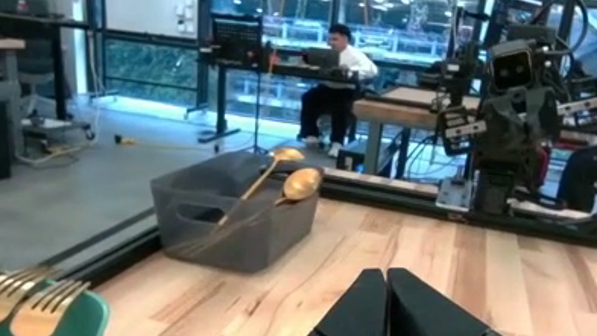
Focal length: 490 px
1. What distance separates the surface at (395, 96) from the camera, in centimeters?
Roughly 213.8 centimeters from the viewpoint.
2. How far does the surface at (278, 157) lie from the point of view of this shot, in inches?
Somewhere near 26.7 inches.
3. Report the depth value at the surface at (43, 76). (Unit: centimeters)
About 405.7 centimeters from the camera.
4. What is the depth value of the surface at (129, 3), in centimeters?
The depth is 495.6 centimeters.
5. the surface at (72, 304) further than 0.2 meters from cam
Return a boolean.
true
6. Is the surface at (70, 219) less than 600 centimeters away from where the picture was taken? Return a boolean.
true
